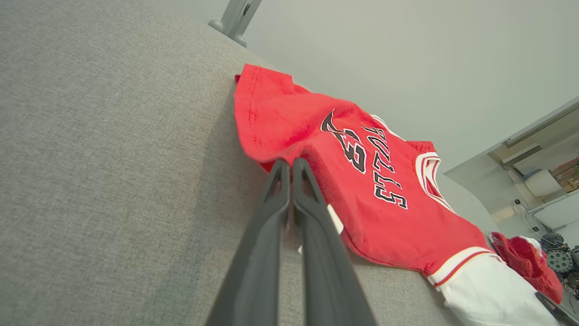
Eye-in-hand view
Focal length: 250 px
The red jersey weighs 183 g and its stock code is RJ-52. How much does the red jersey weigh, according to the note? The red jersey weighs 183 g.
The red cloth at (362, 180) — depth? Approximately 11.3 inches.
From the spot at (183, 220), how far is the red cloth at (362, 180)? Close to 7.9 inches.
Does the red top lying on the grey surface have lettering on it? Yes, it does.
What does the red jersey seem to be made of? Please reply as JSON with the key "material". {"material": "fabric"}
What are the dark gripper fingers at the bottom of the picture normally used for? Gripping and picking up objects.
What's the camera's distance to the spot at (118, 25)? 8.8 inches, roughly.
